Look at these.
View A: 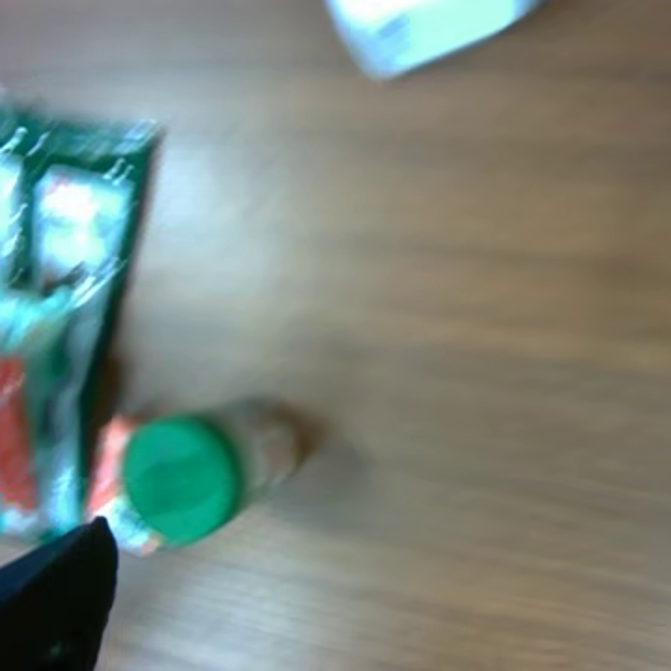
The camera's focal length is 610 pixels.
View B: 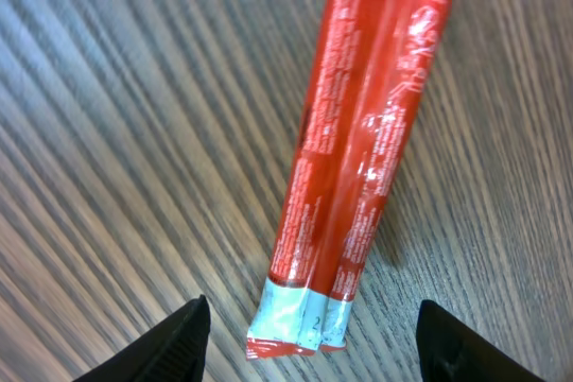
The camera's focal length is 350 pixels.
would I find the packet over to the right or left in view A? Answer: left
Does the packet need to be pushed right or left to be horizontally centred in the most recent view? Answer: left
